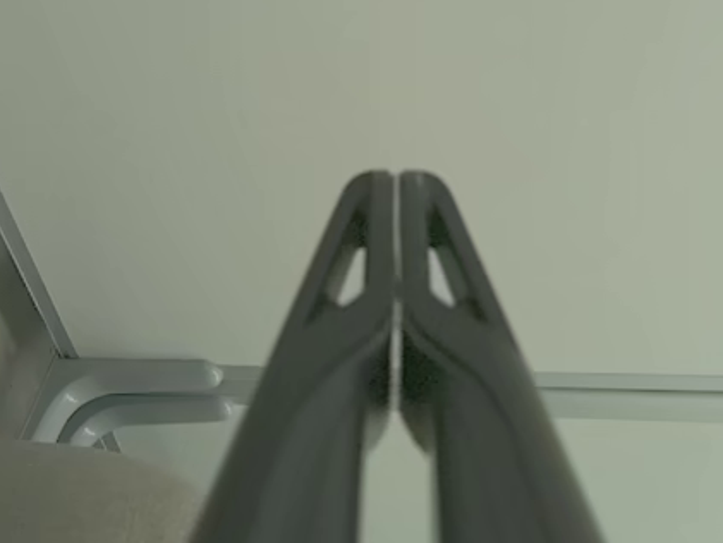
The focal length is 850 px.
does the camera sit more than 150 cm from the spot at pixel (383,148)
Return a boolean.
False

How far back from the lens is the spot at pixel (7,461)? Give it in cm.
66.1

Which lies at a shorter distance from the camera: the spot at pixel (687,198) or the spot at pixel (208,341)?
spot at pixel (687,198)

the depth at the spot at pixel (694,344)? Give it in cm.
84.2

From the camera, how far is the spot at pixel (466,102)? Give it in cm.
65.5

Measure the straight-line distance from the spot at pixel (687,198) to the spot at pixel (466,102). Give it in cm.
21.2

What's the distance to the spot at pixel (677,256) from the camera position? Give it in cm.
75.7

